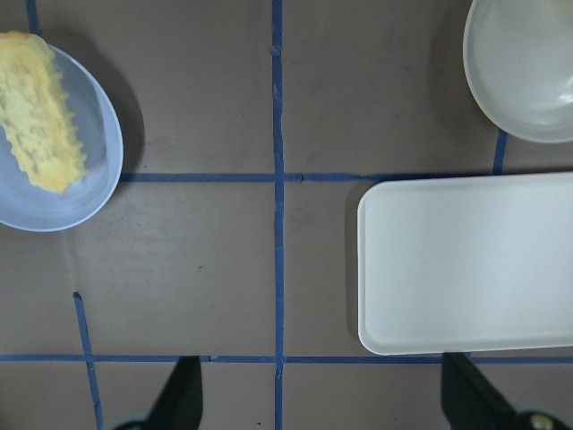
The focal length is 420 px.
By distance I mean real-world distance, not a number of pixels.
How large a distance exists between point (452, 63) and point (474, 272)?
0.779ft

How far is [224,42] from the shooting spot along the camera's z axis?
417mm

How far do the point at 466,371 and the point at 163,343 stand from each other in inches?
18.30

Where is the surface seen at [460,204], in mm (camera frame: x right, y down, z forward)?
(191, -12, 463)

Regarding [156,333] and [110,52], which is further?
[156,333]

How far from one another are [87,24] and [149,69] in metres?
0.07

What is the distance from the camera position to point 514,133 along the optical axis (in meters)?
0.42

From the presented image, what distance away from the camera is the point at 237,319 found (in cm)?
51.4

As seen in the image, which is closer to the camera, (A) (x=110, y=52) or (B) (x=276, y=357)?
(A) (x=110, y=52)

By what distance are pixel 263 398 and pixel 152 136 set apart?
0.36 meters

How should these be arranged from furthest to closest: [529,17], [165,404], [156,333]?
[156,333], [529,17], [165,404]

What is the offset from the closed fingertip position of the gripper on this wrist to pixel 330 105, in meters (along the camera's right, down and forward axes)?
(0.032, -0.172, 0.274)

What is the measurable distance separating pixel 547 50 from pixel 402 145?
6.53 inches

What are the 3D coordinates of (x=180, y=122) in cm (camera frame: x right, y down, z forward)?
(-11.4, -9.8, 44.2)

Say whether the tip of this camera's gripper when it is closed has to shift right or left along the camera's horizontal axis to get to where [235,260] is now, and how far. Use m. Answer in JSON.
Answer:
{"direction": "left", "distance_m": 0.074}

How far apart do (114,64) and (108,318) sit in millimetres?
300

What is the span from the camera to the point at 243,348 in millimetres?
527

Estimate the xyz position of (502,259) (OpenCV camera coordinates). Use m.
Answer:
(0.249, 0.051, 0.483)

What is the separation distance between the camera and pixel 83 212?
456mm

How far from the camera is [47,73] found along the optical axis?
37.6 centimetres

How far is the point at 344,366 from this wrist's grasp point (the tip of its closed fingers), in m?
0.40

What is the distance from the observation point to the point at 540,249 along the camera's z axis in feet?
1.57

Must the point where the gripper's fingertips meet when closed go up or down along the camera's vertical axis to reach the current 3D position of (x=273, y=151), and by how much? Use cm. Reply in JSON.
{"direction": "up", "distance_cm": 12.6}

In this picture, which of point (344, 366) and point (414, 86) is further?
point (344, 366)

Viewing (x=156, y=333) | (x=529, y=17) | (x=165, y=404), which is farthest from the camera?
(x=156, y=333)

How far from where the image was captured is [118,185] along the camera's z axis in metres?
0.47

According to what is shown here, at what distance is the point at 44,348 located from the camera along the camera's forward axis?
531 mm
